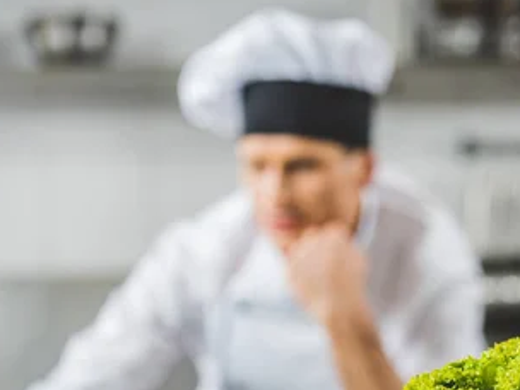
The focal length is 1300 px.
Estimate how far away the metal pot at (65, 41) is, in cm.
452.7
